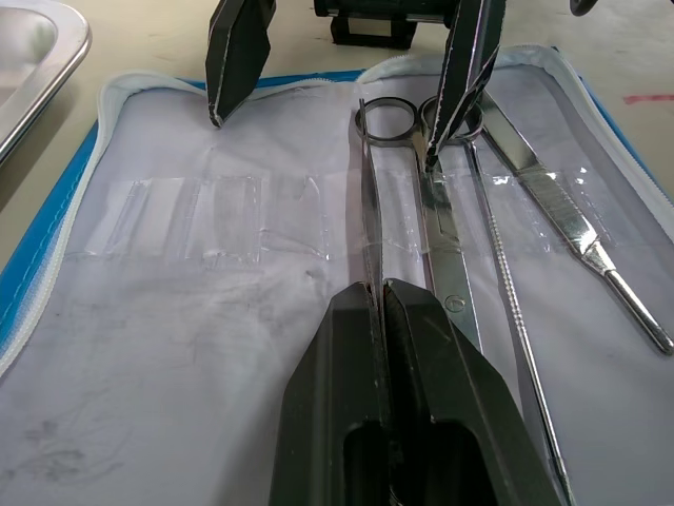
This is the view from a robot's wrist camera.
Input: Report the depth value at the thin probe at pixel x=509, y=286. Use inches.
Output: Roughly 4.1 in.
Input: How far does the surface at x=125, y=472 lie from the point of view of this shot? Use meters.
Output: Roughly 0.079 m.
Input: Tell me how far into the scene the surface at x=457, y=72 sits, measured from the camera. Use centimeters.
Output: Roughly 12.5 cm.
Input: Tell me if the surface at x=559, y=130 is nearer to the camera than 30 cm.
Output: Yes.
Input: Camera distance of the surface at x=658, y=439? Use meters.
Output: Roughly 0.080 m.
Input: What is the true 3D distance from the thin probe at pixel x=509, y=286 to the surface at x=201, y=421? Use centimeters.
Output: Roughly 7.8 cm.
